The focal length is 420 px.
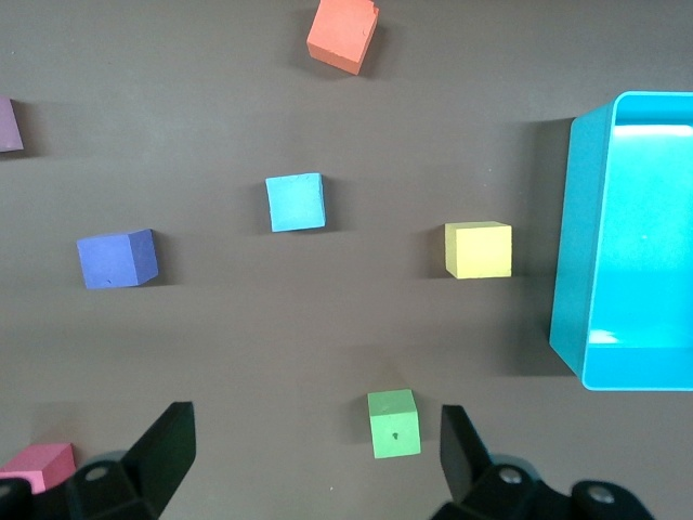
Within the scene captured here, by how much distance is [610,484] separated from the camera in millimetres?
98

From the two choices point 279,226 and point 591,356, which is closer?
point 279,226

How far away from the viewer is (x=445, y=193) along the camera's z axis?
0.53 m

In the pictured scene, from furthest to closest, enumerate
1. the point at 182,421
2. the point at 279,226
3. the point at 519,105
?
the point at 519,105 → the point at 279,226 → the point at 182,421

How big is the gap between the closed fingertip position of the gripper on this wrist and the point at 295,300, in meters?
0.40

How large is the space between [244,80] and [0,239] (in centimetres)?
38.1

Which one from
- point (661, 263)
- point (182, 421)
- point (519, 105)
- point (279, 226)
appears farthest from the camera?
point (661, 263)

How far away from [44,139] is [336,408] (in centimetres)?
51.5

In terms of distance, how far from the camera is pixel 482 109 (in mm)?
515

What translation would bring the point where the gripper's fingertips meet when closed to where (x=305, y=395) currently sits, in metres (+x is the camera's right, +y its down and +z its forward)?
(-0.050, 0.128, 0.421)

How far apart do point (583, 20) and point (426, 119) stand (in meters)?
0.22

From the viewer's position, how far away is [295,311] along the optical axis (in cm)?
56.2

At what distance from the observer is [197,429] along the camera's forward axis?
1.946 feet

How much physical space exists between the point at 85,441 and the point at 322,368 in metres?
0.36

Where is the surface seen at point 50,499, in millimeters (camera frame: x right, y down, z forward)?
(-73, 59, 102)

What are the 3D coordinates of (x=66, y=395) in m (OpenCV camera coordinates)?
(-0.396, 0.188, 0.581)

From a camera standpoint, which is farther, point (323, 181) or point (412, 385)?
point (412, 385)

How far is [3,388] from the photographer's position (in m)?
0.58

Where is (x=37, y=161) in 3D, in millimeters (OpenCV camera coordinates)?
(-393, -126, 523)

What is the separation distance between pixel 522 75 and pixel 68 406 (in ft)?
2.45

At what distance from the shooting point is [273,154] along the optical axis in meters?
0.52

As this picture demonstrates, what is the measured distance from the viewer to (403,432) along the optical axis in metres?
0.54

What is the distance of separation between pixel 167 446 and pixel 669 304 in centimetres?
65.5

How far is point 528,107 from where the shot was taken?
0.51m

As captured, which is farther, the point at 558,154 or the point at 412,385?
the point at 412,385

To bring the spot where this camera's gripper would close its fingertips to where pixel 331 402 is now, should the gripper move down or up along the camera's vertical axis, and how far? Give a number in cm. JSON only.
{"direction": "down", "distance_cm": 13.8}

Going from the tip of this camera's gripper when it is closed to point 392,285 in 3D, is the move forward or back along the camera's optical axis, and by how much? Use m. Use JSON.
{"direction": "forward", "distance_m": 0.392}
